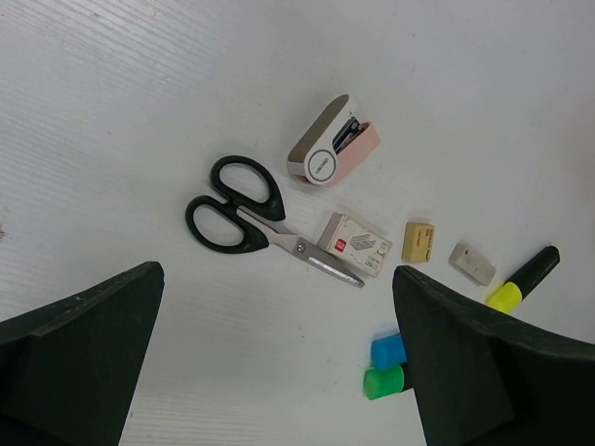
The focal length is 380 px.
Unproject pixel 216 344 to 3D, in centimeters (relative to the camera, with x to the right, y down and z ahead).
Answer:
(-5.8, 8.7, 26.8)

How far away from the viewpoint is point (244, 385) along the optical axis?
28.4cm

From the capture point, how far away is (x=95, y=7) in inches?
7.93

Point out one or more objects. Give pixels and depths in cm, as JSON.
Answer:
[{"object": "pink stapler", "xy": [331, 148], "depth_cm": 25.1}, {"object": "blue highlighter", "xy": [389, 350], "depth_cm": 32.4}, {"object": "yellow highlighter", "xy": [523, 280], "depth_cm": 39.1}]

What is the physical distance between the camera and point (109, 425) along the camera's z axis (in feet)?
0.348

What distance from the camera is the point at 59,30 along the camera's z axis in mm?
196

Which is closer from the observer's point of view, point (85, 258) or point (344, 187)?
point (85, 258)

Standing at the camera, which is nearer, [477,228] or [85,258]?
[85,258]

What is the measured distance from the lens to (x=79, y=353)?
3.58 inches

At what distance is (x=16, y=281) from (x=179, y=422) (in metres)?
0.145

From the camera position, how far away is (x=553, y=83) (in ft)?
1.223

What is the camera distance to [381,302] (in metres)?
0.328

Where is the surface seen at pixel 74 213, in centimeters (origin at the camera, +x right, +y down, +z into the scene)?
(-12.8, -0.6, 21.5)

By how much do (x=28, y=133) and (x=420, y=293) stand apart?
0.689 ft

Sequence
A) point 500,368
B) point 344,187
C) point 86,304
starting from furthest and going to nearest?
point 344,187
point 86,304
point 500,368

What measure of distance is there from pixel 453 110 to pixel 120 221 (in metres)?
0.273

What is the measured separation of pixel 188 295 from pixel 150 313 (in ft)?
0.388

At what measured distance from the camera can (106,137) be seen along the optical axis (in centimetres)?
21.5
